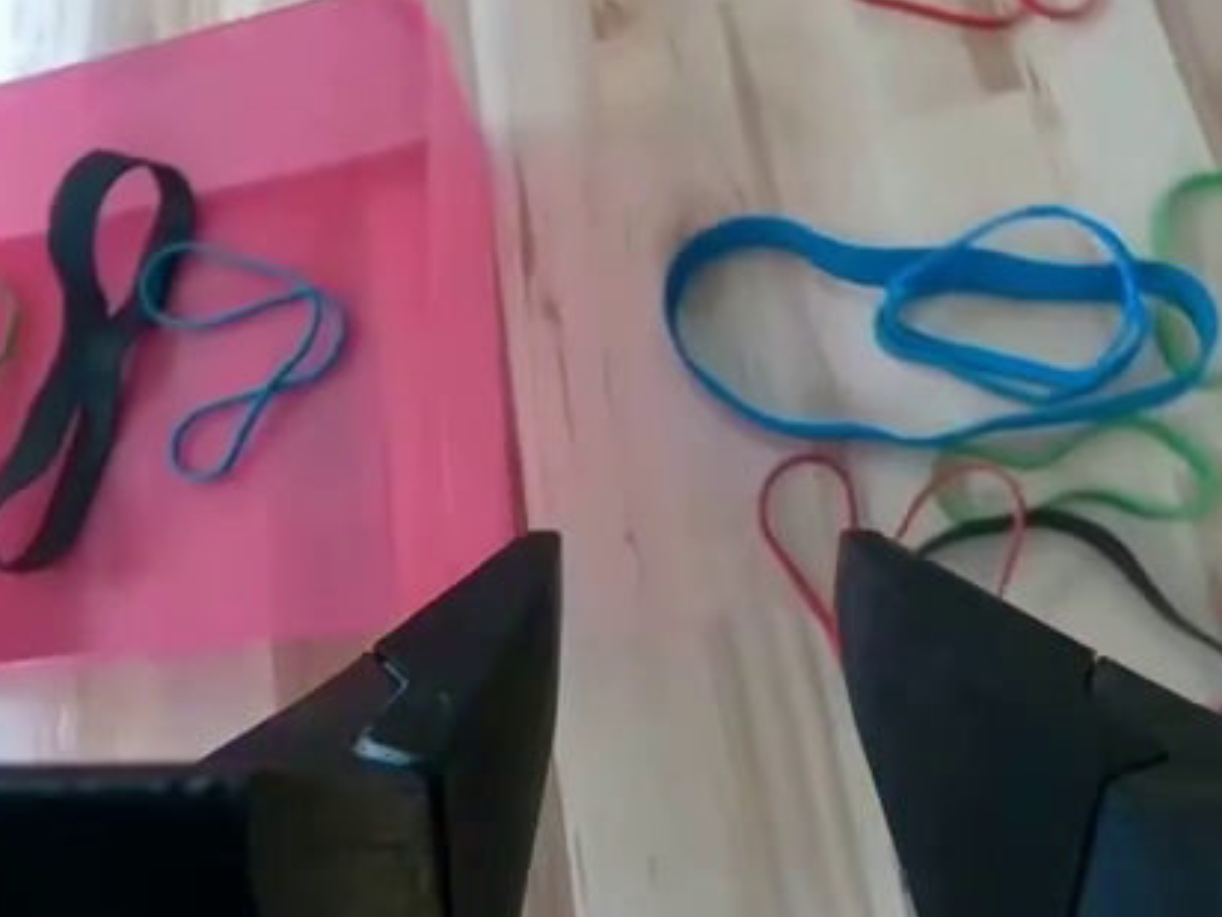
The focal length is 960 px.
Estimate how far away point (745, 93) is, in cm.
32.2
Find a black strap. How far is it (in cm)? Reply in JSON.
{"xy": [78, 396], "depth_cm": 33.4}
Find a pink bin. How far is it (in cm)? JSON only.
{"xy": [298, 105], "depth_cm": 32.0}
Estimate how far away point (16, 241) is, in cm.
36.8
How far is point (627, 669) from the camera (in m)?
0.276
